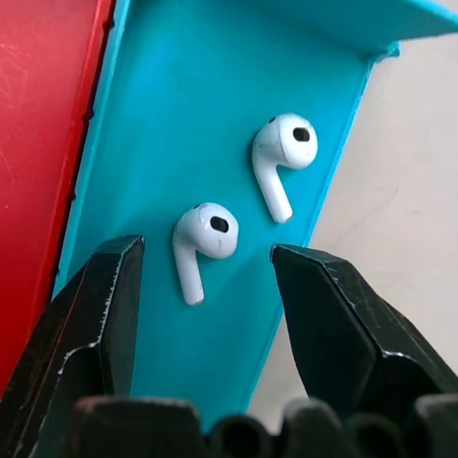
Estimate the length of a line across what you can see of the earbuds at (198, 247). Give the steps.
True size ~ 2.3 cm
Edges: (179, 277), (224, 208)
Size in pixels = sqrt((224 - 179)**2 + (277 - 208)**2) = 82 px
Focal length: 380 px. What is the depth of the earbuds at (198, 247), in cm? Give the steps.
Distance from the camera = focal length * true size / size in pixels = 380 * 2.3 / 82 = 10.7 cm
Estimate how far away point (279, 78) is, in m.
0.102
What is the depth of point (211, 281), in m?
0.110
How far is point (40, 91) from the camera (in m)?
0.091
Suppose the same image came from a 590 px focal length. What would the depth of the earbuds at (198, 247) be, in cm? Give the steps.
Distance from the camera = focal length * true size / size in pixels = 590 * 2.3 / 82 = 16.5 cm
